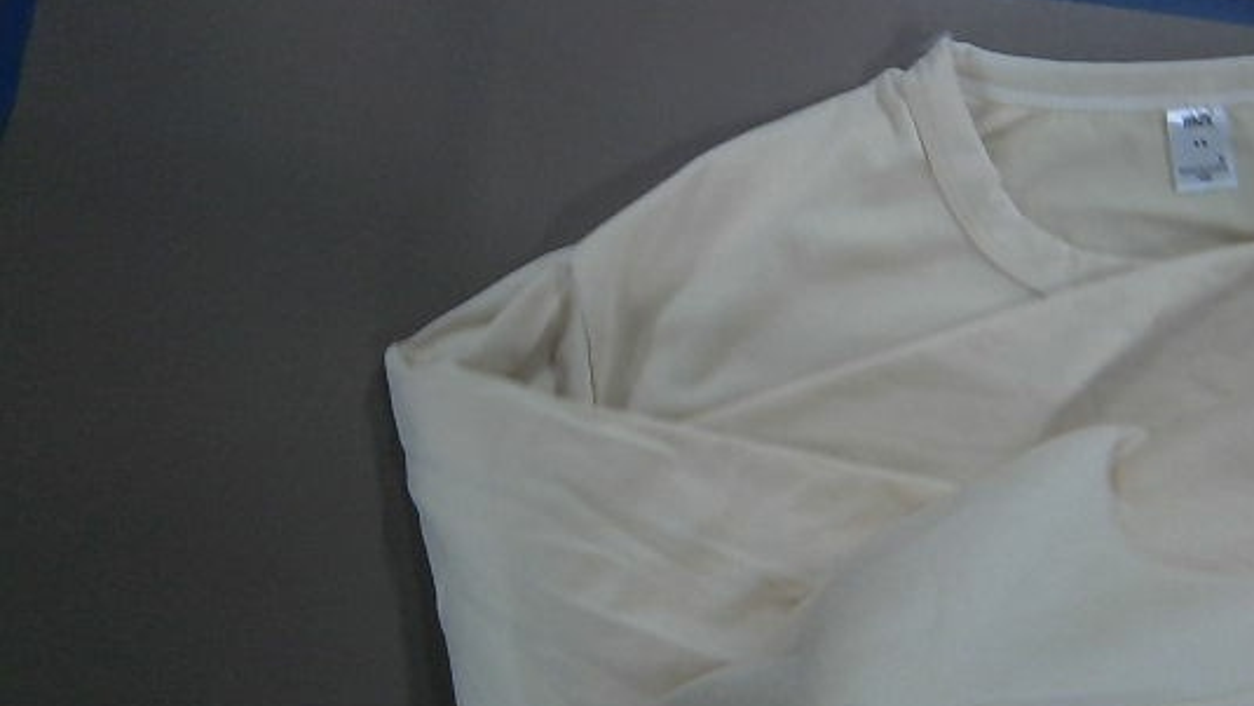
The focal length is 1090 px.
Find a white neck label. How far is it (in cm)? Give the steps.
Location: (1201, 144)
Endpoints: (1196, 107), (1206, 191)
Span in pixels = √((1206 - 1196)² + (191 - 107)²) = 85 px
Physical span ≈ 2.7 cm
Distance from the camera = focal length · physical span / span in pixels = 1090 · 2.7 / 85 = 34.6 cm
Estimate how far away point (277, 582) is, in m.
0.30
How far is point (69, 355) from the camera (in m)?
0.30
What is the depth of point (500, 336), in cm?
30.8
